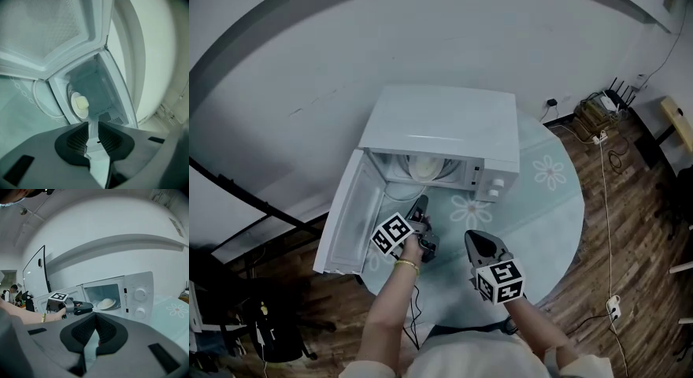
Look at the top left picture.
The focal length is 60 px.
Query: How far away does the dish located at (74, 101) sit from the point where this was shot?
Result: about 9.0 inches
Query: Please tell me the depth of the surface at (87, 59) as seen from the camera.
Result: about 7.1 inches
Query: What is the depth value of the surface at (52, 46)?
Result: about 3.5 inches
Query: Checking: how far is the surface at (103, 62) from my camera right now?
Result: about 6.9 inches
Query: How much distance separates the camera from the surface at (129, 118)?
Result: about 7.4 inches
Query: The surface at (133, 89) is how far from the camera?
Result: about 34.2 inches
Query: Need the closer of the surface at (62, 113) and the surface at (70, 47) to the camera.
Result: the surface at (70, 47)
